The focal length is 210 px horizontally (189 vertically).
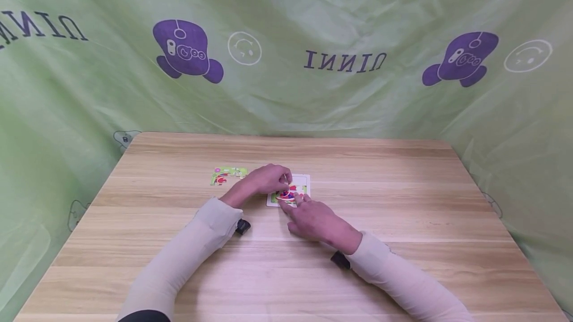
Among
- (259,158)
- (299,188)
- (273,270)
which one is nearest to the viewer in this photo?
(273,270)

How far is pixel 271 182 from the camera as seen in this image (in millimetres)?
456

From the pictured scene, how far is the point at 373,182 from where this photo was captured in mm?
575

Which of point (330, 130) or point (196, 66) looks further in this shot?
point (330, 130)

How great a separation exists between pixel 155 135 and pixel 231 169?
11.15 inches

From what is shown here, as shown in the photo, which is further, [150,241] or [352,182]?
[352,182]

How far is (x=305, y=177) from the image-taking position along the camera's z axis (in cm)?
57.2

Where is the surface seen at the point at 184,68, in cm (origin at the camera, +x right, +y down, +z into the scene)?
(-22.6, -22.5, 45.7)

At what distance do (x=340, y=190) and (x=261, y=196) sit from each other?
0.682ft

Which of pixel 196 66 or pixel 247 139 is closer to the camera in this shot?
pixel 196 66

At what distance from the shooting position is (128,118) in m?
0.609

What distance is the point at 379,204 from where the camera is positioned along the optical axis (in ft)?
1.747

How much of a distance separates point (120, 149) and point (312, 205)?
64.2cm

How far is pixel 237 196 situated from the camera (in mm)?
413

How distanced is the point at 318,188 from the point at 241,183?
21.4 centimetres

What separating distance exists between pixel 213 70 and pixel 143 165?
35.5cm

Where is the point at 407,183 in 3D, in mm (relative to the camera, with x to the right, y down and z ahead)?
(334, 68, 578)

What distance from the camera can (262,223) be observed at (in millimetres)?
492

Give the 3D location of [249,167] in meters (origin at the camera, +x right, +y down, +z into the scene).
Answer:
(-0.107, 0.019, 0.585)

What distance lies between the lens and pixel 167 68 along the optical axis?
46.3 cm

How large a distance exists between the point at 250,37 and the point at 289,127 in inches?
11.00

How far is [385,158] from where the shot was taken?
632mm

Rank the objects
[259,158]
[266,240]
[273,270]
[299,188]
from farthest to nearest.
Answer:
[259,158]
[299,188]
[266,240]
[273,270]
